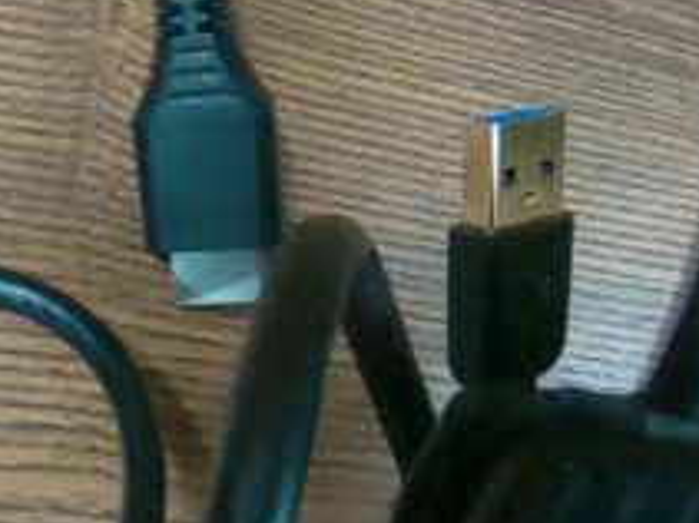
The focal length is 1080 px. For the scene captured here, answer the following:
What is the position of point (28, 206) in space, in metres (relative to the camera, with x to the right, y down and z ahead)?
(-0.048, -0.008, 0.156)

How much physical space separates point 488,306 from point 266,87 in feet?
0.220

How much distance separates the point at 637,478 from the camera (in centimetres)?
7.4

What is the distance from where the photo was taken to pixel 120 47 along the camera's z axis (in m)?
0.164

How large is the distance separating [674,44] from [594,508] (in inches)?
6.14

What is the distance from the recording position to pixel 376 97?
183 millimetres

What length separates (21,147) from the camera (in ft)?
0.511

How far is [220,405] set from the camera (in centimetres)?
16.9

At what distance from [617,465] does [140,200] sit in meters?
0.105

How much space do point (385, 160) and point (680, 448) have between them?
0.114 metres

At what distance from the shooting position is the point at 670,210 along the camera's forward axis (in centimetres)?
21.2

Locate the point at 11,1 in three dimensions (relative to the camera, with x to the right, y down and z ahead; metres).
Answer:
(-0.050, -0.038, 0.156)

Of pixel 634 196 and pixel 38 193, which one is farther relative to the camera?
pixel 634 196

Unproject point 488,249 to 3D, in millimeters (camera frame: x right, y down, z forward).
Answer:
(15, -1, 122)

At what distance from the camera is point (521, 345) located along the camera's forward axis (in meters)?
0.125

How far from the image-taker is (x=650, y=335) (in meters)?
0.209

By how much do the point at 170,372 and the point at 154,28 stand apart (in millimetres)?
53

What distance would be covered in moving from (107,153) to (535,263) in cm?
7.1

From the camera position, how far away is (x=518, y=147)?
0.392 ft
